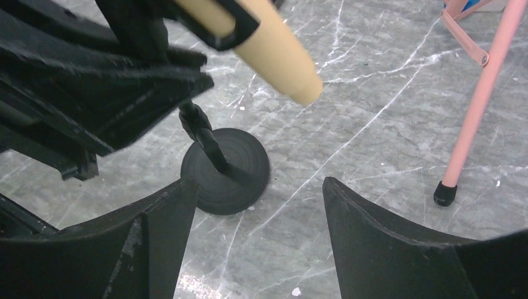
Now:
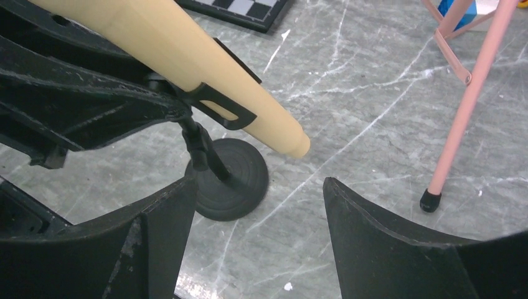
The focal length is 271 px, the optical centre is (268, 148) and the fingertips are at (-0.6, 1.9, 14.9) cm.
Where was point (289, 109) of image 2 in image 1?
[290, 103]
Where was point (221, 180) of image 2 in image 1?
[221, 172]
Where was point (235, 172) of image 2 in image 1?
[235, 164]
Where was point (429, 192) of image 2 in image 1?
[443, 184]
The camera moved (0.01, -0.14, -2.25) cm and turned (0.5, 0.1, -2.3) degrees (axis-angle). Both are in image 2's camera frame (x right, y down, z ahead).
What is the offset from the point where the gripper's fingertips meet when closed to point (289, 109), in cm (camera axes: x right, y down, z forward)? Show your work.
Same point in image 1: (290, 103)
Lens distortion: small
With the camera's turn undone = (290, 103) rotated by (-0.5, -0.1, 2.3) degrees = (291, 106)
Parallax in y = 106 - 109 = -3 px, too small to triangulate
Depth ≈ 40.6 cm
Right of the camera ≈ 3.1 cm
Down from the camera ≈ -5.7 cm
From the fingertips = (right, down, depth) - fingertips = (3.1, -5.7, 40.6) - (-0.6, 1.9, 14.9) = (3.7, -7.6, 25.7) cm
Between the fingers? no
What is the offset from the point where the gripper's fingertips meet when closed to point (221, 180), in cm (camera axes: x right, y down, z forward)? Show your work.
Same point in image 1: (221, 172)
Lens distortion: small
With the camera's turn undone = (221, 172) rotated by (-0.5, -0.1, 2.3) degrees = (220, 172)
Parallax in y = 172 - 180 = -8 px, too small to triangulate
Depth ≈ 35.8 cm
Right of the camera = (x - centre x) × depth / focal length = (221 - 268) × 35.8 / 271 = -6.2 cm
Down from the camera = (y - centre y) × depth / focal length = (180 - 148) × 35.8 / 271 = 4.2 cm
From the fingertips = (right, down, depth) - fingertips = (-6.2, 4.2, 35.8) - (-0.6, 1.9, 14.9) = (-5.6, 2.3, 20.9) cm
Between the fingers? no
